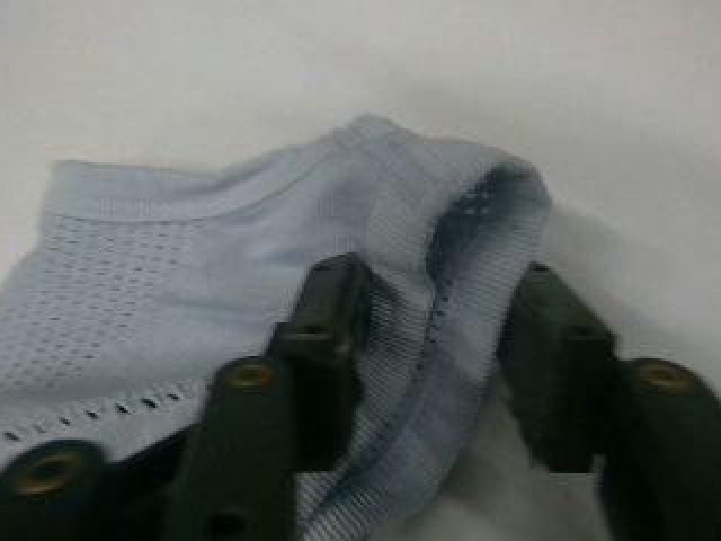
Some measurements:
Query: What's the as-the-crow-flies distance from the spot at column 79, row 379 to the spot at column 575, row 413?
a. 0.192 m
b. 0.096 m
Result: b
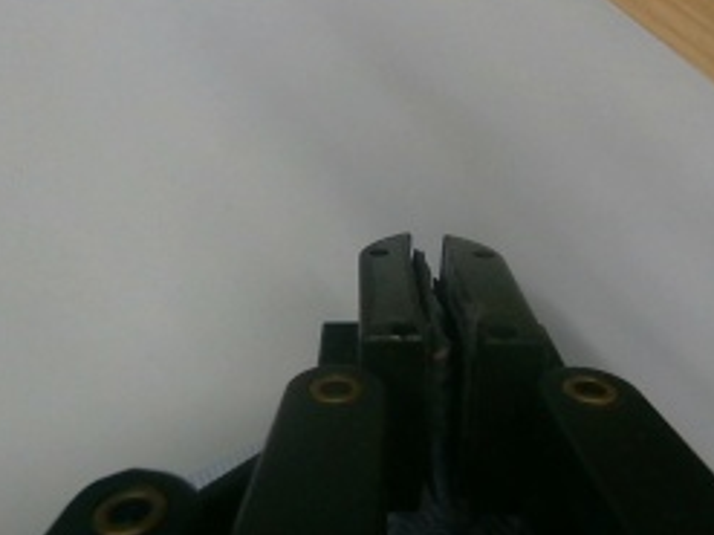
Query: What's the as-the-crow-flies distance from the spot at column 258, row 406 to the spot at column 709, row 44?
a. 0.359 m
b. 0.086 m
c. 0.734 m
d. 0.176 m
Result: d
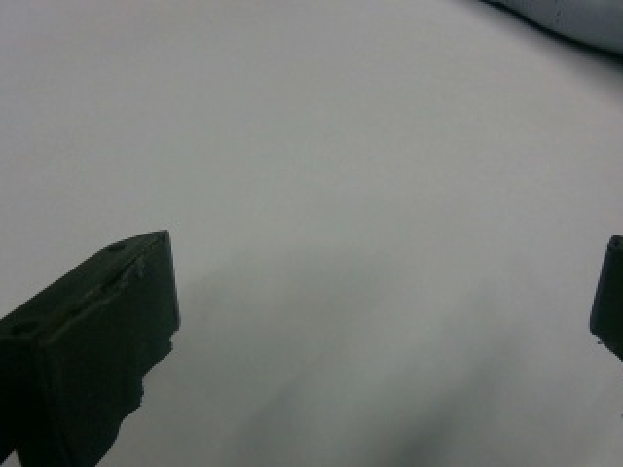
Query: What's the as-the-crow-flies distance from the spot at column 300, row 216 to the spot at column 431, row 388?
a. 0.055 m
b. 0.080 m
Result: b
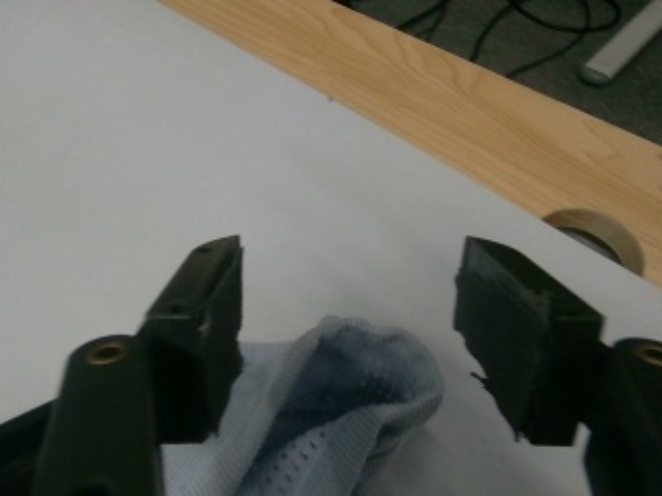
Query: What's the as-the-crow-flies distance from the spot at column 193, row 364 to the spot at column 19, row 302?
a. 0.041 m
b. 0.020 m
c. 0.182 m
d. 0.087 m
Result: c
